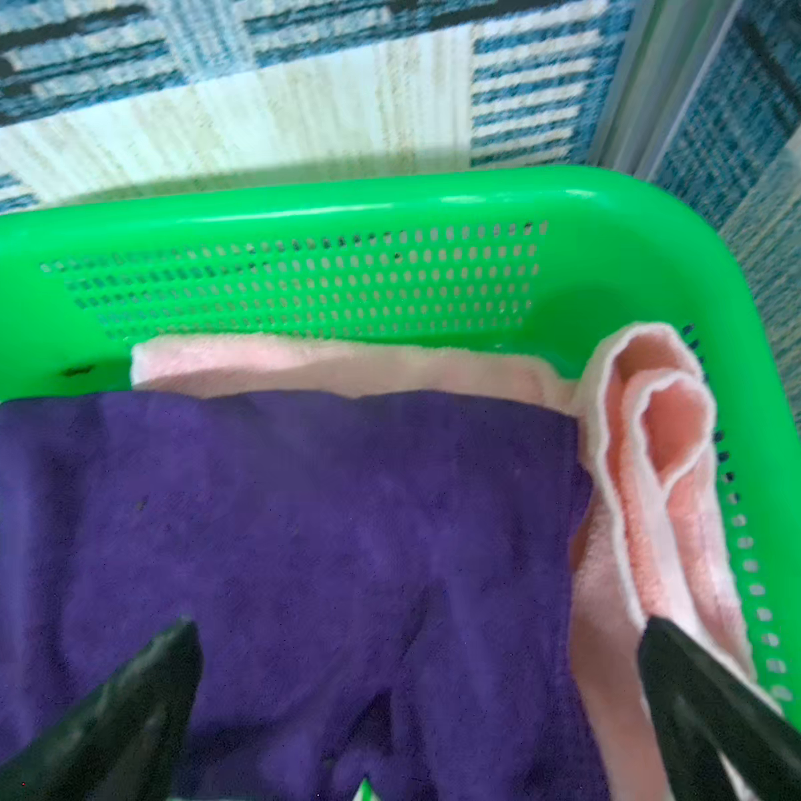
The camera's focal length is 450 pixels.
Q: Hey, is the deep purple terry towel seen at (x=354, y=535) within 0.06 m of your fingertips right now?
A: no
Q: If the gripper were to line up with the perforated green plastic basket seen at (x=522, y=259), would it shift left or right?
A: right
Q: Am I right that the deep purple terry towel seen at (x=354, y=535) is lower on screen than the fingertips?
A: no
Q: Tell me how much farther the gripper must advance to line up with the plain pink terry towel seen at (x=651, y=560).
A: 0.049 m
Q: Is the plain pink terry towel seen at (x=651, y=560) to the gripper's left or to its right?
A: right
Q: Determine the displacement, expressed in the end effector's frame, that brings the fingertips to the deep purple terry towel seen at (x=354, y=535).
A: 0.027 m to the left, then 0.051 m down, then 0.087 m forward
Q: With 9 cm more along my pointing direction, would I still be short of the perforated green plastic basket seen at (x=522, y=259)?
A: yes
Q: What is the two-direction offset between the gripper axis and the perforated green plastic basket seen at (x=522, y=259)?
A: 0.053 m to the right, then 0.043 m up
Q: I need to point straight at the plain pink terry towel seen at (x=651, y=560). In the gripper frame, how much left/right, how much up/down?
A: 0.079 m to the right, then 0.027 m down
